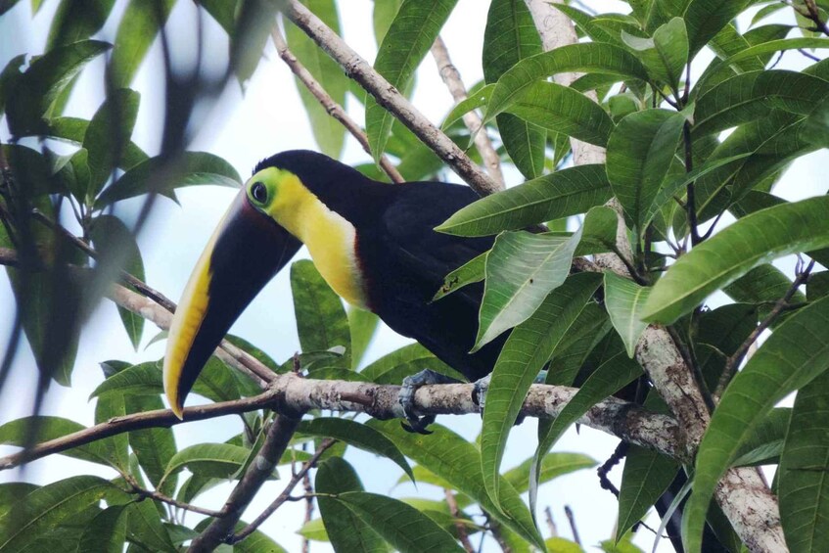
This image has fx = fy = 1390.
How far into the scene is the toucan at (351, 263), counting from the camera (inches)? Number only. 37.4
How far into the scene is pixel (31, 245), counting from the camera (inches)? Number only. 19.1
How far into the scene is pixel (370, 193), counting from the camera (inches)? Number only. 38.4
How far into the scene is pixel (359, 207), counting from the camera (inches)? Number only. 38.3
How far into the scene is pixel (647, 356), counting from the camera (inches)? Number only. 25.9
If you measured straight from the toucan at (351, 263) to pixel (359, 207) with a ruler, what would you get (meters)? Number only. 0.046
